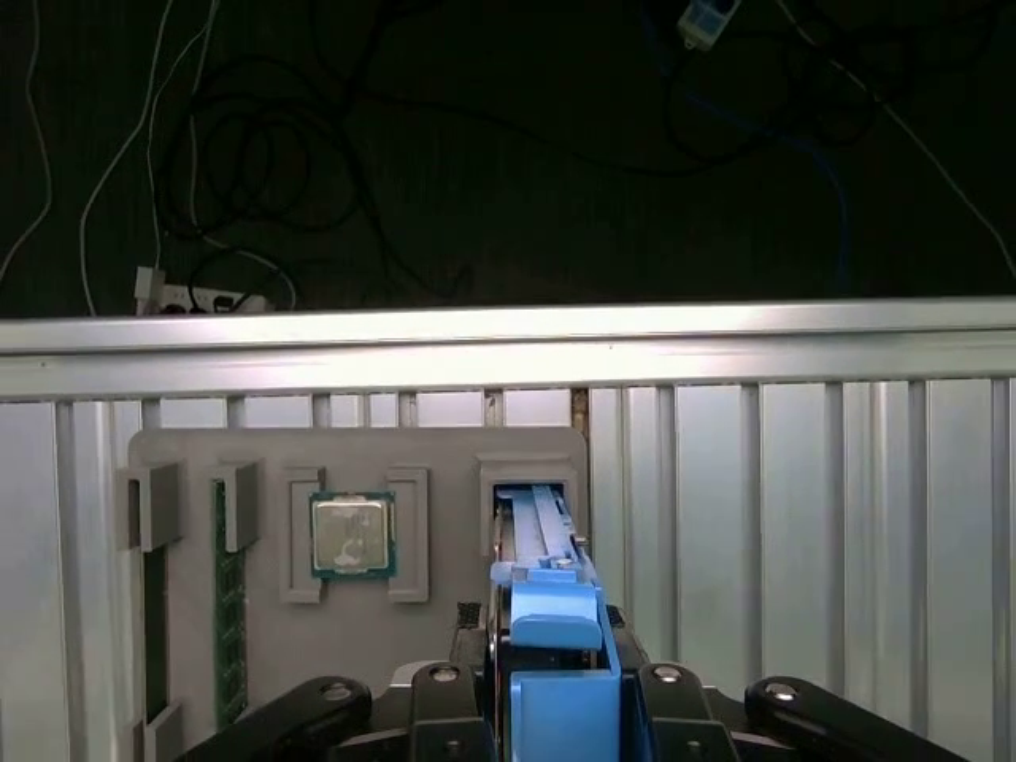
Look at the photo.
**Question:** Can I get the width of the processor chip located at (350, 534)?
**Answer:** About 1.4 inches

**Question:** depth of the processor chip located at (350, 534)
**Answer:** About 10.7 inches

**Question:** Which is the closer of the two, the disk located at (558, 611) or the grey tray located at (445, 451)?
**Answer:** The disk

